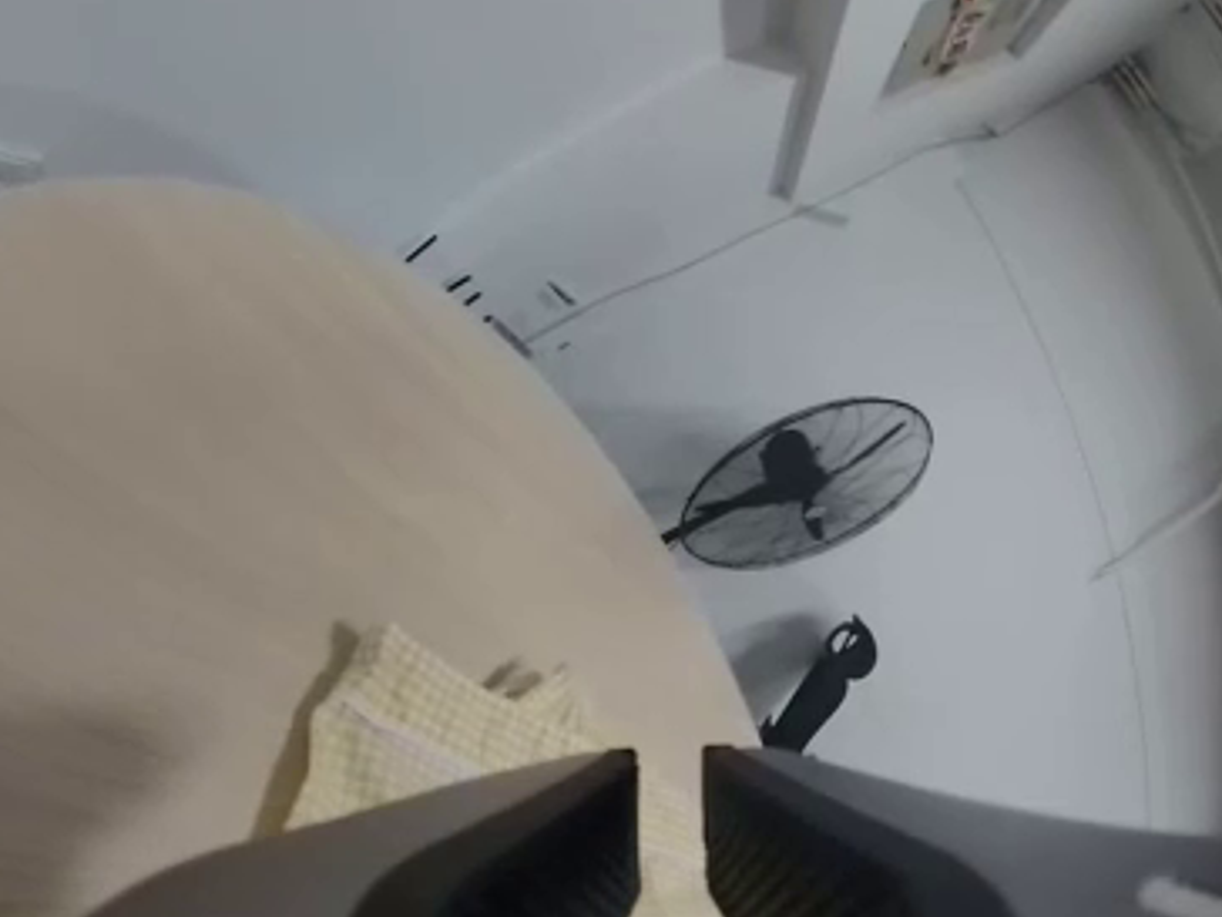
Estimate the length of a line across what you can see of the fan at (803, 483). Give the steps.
Actual size ≈ 76.4 cm
Opposite edges: (687, 542), (927, 422)
Size in the image = √((927 − 687)² + (542 − 422)²) = 268 px
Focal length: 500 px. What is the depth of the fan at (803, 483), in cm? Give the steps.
Depth = focal length × actual size ÷ size in the image = 500 × 76.4 ÷ 268 = 142.5 cm
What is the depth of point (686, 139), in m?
1.027
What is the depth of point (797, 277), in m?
1.598
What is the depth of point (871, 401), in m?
1.088
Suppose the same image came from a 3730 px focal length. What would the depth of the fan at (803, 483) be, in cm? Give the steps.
Depth = focal length × actual size ÷ size in the image = 3730 × 76.4 ÷ 268 = 1063.3 cm
